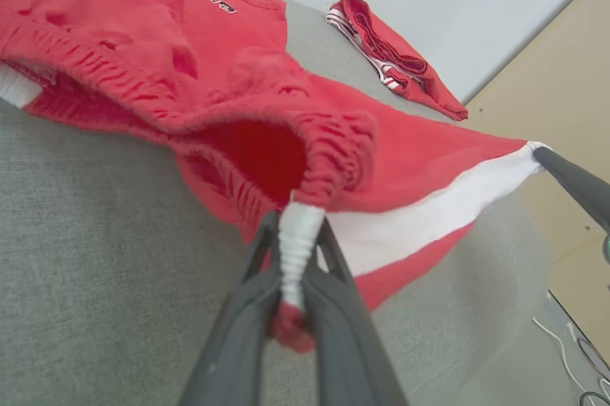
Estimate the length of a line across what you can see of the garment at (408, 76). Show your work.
Real span ≈ 23.2 cm
Edge pixels: (334, 4), (451, 117)
Span in the image = √((451 - 334)² + (117 - 4)²) = 163 px
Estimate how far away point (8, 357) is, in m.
0.122
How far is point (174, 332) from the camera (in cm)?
15.9
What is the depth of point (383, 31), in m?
0.546
